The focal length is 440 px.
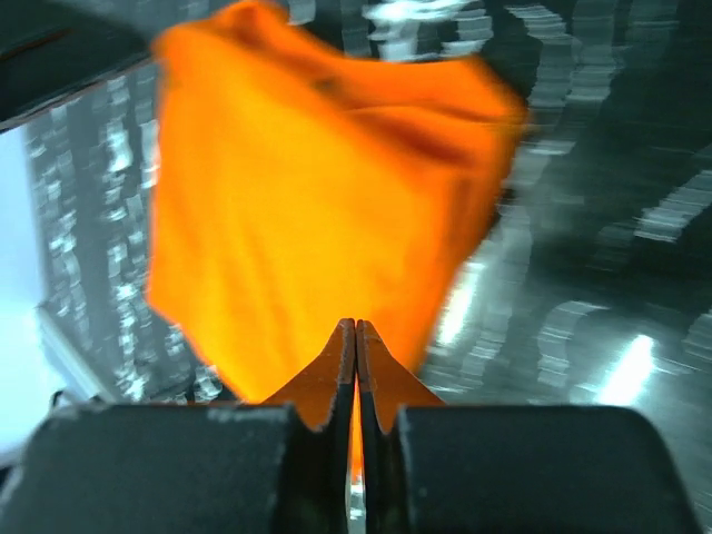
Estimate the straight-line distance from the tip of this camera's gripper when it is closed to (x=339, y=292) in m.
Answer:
0.058

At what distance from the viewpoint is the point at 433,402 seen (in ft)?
0.265

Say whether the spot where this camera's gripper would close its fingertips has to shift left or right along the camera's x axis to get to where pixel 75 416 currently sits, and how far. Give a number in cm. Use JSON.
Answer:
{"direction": "left", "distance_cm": 2.0}

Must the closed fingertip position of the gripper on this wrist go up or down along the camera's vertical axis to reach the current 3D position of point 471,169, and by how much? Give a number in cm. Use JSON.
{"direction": "up", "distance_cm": 5.6}

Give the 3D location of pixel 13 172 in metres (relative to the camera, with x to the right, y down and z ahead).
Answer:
(-0.447, -0.127, 0.555)

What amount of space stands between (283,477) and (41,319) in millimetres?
785

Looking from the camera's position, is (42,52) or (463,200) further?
(42,52)

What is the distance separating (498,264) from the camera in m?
0.182

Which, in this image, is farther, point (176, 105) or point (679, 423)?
point (176, 105)

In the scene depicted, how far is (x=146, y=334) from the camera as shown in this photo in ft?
1.391

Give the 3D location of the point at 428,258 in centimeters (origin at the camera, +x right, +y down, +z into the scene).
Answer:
(2.7, -0.5, 17.0)

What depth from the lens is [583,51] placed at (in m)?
0.145

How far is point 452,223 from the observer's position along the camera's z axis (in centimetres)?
16.2

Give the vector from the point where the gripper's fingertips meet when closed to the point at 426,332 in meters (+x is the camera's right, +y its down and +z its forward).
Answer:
(0.031, 0.007, 0.042)

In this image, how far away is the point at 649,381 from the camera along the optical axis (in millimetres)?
156

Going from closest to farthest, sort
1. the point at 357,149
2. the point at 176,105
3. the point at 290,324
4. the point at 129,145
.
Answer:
the point at 357,149
the point at 290,324
the point at 176,105
the point at 129,145

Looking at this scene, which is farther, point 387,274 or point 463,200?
point 387,274

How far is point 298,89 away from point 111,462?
0.187 metres

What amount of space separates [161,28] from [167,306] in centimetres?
18.9

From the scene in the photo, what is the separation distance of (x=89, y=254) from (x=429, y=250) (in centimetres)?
44.0

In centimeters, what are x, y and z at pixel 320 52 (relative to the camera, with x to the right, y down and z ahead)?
(-1.9, -10.3, 20.4)

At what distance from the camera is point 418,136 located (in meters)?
0.167

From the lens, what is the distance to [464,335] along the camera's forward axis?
200 millimetres

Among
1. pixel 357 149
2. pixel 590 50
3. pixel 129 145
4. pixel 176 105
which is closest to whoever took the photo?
pixel 590 50

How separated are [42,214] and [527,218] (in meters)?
0.592

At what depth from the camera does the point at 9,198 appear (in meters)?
0.570
